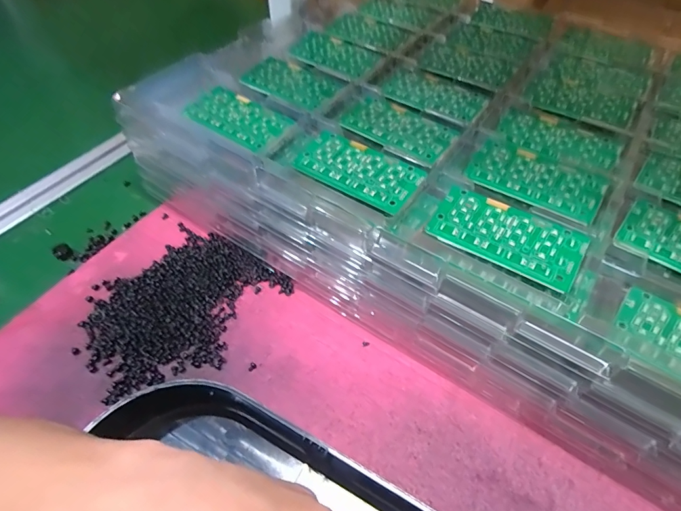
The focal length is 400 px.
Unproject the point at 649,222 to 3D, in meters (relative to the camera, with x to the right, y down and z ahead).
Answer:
(0.215, -0.023, 0.280)

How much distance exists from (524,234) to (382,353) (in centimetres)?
13.7

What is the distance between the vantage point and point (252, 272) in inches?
14.12

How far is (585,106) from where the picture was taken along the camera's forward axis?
0.375 metres

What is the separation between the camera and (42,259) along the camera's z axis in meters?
0.382

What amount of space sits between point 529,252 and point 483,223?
3.4 centimetres

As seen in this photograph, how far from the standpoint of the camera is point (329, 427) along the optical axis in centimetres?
28.1

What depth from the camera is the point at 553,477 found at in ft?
0.865

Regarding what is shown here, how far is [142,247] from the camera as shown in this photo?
38.2 cm

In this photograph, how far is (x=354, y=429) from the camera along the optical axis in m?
0.279

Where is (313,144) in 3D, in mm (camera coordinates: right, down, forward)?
(-22, -89, 325)

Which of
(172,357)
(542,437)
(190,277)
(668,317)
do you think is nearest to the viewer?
(668,317)

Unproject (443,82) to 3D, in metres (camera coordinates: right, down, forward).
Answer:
(0.099, -0.167, 0.390)

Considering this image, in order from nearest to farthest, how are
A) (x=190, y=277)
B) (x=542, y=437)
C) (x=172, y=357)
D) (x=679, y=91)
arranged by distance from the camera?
(x=542, y=437) → (x=172, y=357) → (x=190, y=277) → (x=679, y=91)

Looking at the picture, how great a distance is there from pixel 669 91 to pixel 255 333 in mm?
449

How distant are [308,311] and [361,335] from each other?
0.049 m

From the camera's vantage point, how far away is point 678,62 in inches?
16.89

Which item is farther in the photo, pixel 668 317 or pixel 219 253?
pixel 219 253

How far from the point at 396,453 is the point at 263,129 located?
0.262 metres

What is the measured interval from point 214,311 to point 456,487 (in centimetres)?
22.0

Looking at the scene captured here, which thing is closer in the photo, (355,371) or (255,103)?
(355,371)

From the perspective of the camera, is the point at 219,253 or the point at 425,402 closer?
the point at 425,402

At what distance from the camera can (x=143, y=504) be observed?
0.160 metres
